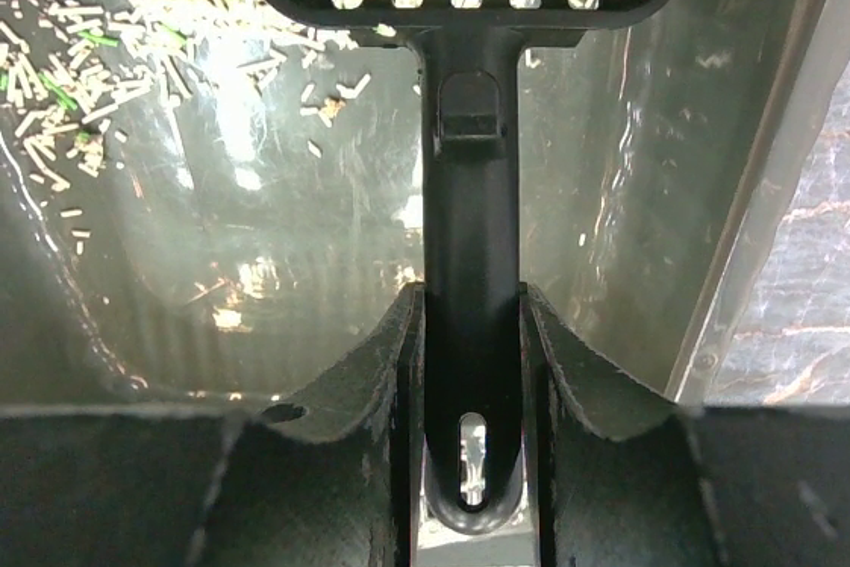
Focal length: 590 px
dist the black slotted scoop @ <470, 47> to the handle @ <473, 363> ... 2.7 inches
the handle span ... 4.2 inches
